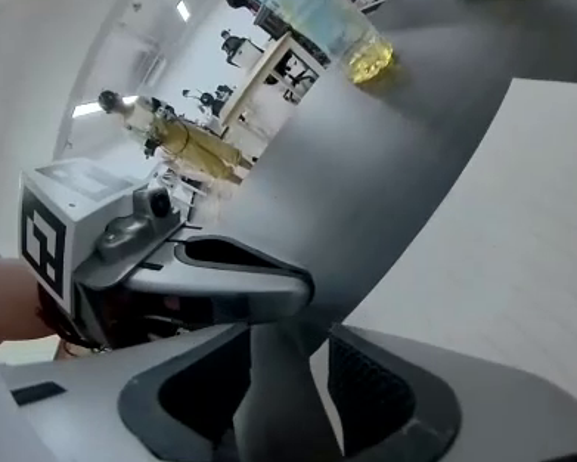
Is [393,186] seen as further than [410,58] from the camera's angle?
No

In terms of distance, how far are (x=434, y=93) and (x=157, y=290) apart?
0.255 meters

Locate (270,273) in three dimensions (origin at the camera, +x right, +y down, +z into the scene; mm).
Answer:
(-10, 25, 128)

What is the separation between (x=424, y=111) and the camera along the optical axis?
0.156 metres

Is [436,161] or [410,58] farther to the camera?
[410,58]

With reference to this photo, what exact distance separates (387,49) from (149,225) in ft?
0.938

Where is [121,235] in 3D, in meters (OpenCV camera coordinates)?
(-0.106, 0.004, 0.122)

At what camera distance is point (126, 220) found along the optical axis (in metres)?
0.133

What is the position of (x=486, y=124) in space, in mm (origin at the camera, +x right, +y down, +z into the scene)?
(131, -68, 109)

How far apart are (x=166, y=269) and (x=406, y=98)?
0.799 feet

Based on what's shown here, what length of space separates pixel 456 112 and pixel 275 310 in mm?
189

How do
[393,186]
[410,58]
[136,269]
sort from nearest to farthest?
[136,269]
[393,186]
[410,58]

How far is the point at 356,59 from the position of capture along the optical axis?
19.7 centimetres

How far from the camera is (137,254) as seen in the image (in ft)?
0.411

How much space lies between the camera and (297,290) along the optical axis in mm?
125

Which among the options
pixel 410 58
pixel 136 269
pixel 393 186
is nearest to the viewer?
pixel 136 269

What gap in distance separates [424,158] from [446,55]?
12.9cm

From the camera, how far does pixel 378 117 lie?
0.652 ft

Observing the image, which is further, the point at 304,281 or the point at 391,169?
the point at 391,169

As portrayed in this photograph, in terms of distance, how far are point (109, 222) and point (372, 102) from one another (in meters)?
0.267

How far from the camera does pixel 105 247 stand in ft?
0.373

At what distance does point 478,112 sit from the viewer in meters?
0.115

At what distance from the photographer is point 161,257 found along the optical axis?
128mm
